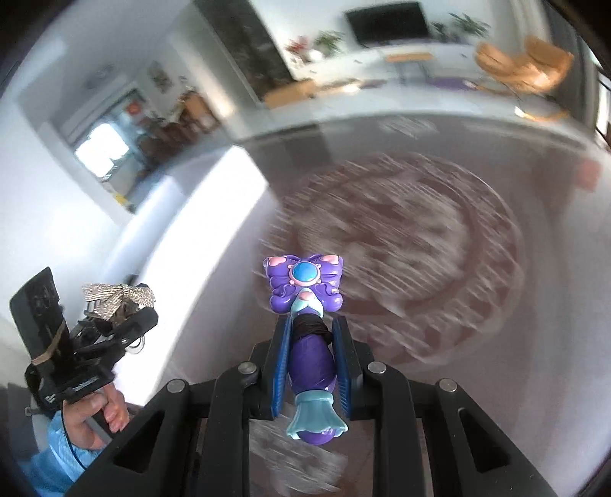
How far apart are the point at 405,76 and the point at 135,111 in real space, point to point?
4859 millimeters
Would you say the point at 209,309 or the point at 405,76 is farther from the camera?
The point at 405,76
What distance is the point at 135,111 from the camera at?
3034 millimeters
i need the depth for the point at 253,384
70 millimeters
What's the depth of the point at 396,152 in this frame?
337 millimeters
does the point at 293,164 sit further than 1000 millimeters away from the lens
(yes/no)
No
